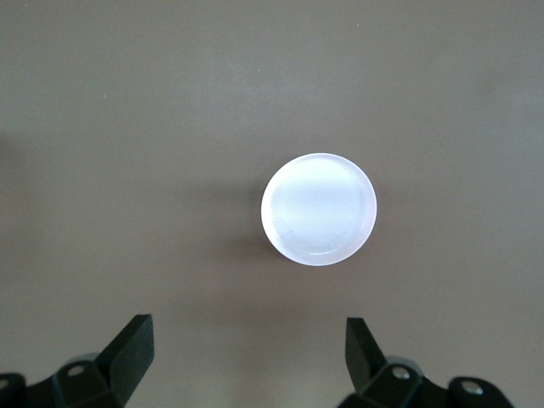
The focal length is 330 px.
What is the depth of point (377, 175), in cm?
53.3
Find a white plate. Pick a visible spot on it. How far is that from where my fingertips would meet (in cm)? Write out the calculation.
Where the fingertips would meet: pixel (252, 325), depth ~ 16.4 cm
White plate: pixel (318, 207), depth ~ 53.8 cm
Forward = object depth - fingertip depth = 53.8 - 16.4 = 37.4 cm
Right of the fingertips ~ 8.3 cm
Down from the fingertips ~ -5.6 cm
Straight-line distance = sqrt(forward**2 + right**2 + down**2) = sqrt(37.4**2 + 8.3**2 + (-5.6)**2) = 38.7 cm
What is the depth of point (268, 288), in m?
0.57
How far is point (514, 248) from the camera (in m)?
0.56
